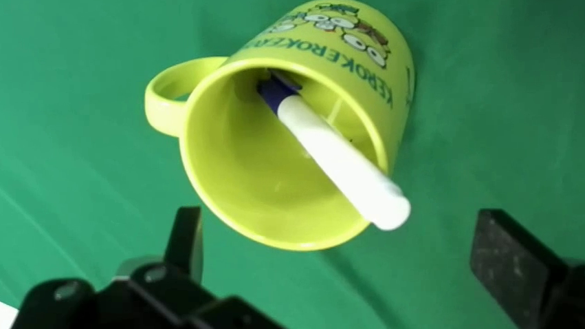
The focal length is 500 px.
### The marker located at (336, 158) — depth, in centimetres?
19.2 centimetres.

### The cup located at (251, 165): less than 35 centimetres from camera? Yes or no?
Yes.

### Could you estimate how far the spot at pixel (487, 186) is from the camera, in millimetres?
281 millimetres.

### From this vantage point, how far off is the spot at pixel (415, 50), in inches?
10.1 inches.

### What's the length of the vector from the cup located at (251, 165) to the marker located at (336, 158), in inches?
2.7 inches.

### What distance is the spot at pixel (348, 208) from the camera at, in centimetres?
22.0 centimetres.

